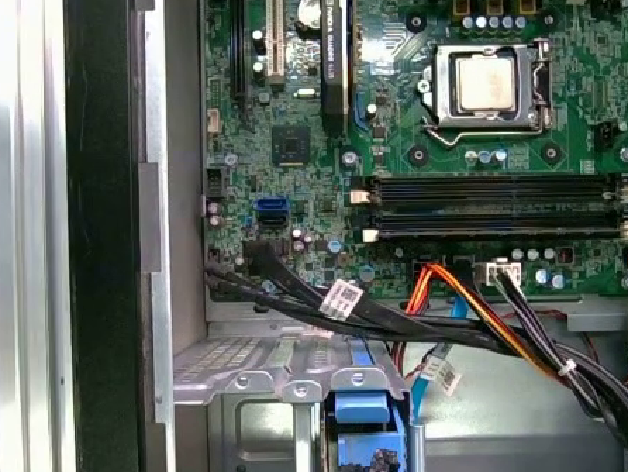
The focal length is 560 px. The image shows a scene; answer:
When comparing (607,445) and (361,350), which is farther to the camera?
(607,445)

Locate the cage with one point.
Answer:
[254, 392]

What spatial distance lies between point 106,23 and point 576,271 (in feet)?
0.881

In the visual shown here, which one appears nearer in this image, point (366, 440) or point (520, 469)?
point (366, 440)

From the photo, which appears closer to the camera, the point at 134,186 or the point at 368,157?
the point at 134,186

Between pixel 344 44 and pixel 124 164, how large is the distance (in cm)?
13.0

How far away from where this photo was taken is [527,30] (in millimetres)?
317

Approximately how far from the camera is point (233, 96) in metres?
0.317

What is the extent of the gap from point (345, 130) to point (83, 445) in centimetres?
18.5

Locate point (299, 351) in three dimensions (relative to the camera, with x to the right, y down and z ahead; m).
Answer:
(-0.006, 0.050, 0.240)

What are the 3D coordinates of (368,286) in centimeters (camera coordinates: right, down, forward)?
(3.1, 2.9, 31.2)

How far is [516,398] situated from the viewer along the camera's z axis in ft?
1.070

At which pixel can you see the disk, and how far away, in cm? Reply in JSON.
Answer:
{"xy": [362, 409], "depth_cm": 16.6}

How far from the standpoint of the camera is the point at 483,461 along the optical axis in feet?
1.064

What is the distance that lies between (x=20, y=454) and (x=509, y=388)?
29.9cm

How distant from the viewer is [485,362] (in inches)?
12.89

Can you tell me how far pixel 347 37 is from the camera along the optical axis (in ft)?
0.825

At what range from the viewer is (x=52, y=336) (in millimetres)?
336

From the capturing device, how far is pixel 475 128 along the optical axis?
1.027ft
